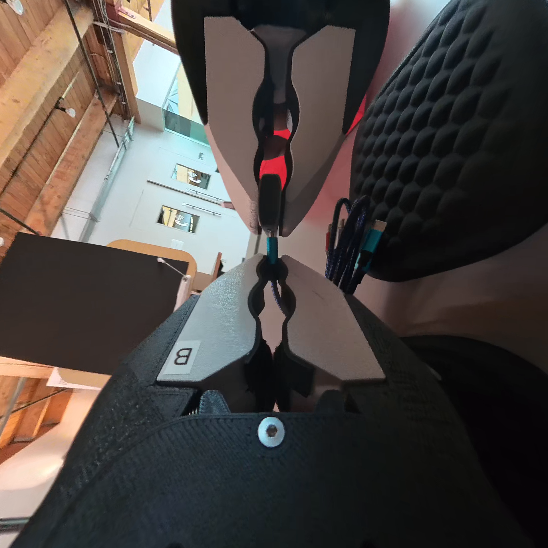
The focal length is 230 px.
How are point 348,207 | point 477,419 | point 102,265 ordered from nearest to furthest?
1. point 477,419
2. point 348,207
3. point 102,265

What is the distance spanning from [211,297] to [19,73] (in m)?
4.65

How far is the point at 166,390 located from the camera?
0.203ft

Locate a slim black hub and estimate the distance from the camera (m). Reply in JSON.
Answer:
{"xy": [269, 201], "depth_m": 0.094}

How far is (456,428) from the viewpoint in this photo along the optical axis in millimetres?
53

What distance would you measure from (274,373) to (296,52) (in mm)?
136

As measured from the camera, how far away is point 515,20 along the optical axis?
0.11 m

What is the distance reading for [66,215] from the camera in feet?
13.70

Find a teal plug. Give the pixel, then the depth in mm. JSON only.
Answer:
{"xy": [370, 246], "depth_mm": 141}

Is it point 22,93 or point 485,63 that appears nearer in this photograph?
point 485,63

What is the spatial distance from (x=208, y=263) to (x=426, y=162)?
16.541 ft

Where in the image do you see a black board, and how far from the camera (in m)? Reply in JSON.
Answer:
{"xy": [74, 296], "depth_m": 0.543}

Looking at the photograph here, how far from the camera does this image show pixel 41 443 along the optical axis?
429.7 centimetres

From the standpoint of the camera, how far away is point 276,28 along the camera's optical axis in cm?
10.8

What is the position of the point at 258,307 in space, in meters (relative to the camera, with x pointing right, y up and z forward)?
(-0.007, -0.015, 0.100)

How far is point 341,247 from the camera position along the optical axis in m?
0.14

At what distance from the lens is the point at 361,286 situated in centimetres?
19.0

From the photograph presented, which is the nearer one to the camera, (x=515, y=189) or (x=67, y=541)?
(x=67, y=541)

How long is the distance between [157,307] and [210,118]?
1.740 ft

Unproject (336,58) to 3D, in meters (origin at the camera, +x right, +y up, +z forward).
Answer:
(0.027, 0.095, 0.101)

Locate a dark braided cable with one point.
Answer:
(275, 293)

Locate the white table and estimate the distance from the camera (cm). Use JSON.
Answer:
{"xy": [444, 311], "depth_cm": 12.2}
